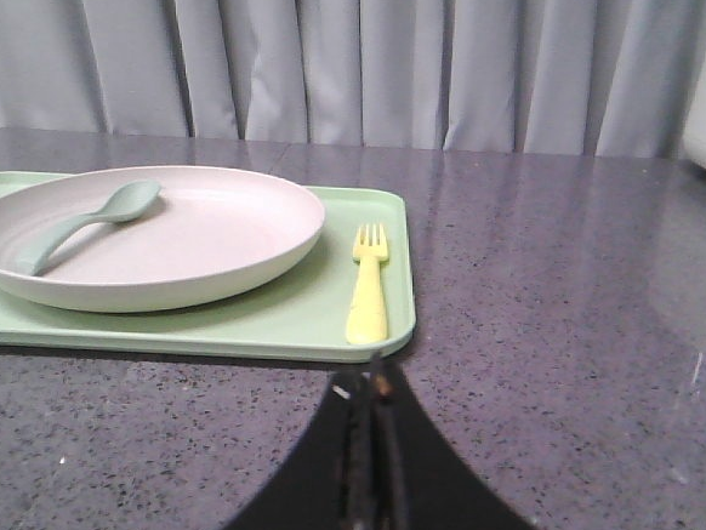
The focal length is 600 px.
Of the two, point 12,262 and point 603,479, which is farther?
point 12,262

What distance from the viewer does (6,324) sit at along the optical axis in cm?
32.0

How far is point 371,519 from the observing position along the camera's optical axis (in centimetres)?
7.4

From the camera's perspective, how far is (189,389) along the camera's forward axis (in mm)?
276

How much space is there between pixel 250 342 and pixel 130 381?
2.25 inches

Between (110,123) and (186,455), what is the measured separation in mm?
630

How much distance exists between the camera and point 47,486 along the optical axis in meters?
0.221

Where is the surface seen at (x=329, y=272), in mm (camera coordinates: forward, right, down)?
(392, -16, 5)

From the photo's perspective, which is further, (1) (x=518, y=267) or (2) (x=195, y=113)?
(2) (x=195, y=113)

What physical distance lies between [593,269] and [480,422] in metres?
0.199

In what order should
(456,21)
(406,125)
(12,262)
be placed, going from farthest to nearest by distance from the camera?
(406,125) > (456,21) > (12,262)

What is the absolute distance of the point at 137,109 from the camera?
2.472ft

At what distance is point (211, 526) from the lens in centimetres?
20.7

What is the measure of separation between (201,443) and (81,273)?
0.183 meters

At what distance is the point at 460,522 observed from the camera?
6.7cm

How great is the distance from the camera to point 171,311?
0.338 m

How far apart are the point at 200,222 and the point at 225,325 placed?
16.3 centimetres

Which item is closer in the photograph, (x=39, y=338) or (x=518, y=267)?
(x=39, y=338)

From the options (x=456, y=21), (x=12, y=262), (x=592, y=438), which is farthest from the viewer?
(x=456, y=21)

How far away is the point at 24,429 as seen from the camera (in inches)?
9.79

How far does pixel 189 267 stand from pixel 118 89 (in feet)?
1.490

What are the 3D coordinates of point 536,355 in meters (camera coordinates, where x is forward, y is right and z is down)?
(0.310, 0.095, 0.047)

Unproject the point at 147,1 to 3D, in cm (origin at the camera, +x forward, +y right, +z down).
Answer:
(70.1, -24.1, -30.9)
